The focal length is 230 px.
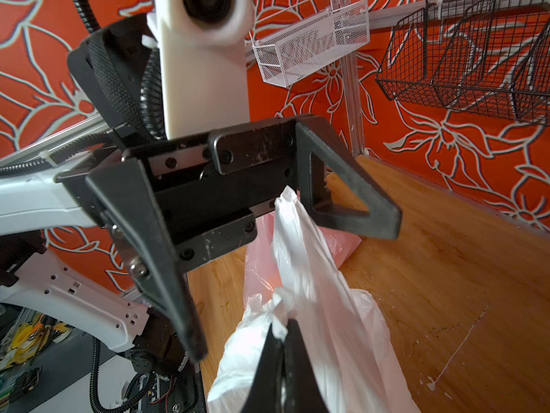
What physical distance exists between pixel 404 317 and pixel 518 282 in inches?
8.30

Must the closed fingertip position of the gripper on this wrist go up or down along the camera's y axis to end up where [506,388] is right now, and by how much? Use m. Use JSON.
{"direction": "down", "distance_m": 0.192}

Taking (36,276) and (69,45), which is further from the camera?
(69,45)

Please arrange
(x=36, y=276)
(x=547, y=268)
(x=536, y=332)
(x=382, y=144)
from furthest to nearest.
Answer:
1. (x=382, y=144)
2. (x=547, y=268)
3. (x=536, y=332)
4. (x=36, y=276)

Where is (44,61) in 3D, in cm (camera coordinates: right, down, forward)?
(-45.3, -26.7, 46.8)

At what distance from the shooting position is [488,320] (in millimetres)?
379

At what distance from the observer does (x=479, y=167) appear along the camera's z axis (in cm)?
52.1

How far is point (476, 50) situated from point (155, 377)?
0.857 metres

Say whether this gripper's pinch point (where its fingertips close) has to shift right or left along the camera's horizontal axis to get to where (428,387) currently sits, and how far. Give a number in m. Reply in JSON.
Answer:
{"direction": "right", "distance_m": 0.232}

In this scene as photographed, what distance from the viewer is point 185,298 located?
9.1 cm

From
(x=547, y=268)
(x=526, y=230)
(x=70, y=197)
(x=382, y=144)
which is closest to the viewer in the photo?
(x=70, y=197)

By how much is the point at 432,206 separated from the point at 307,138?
58.0 cm

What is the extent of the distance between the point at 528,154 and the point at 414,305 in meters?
0.356

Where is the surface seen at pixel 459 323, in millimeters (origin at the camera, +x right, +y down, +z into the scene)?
(321, 189, 391)

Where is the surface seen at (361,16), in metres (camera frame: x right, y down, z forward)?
(0.205, -0.418, 0.528)

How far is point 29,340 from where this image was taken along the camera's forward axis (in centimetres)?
71.3

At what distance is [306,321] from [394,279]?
466 millimetres

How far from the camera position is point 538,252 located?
42.4cm

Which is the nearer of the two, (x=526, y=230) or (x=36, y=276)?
(x=36, y=276)

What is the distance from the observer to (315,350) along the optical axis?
94 mm

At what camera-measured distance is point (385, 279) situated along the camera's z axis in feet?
1.604

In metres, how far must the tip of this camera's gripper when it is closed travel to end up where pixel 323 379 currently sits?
0.021

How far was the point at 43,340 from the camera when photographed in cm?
71.3

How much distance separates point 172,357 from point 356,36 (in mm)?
788

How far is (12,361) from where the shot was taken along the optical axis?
2.267ft

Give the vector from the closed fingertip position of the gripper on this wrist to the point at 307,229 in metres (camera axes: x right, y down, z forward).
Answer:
(0.013, -0.037, 0.028)

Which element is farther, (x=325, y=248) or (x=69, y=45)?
(x=69, y=45)
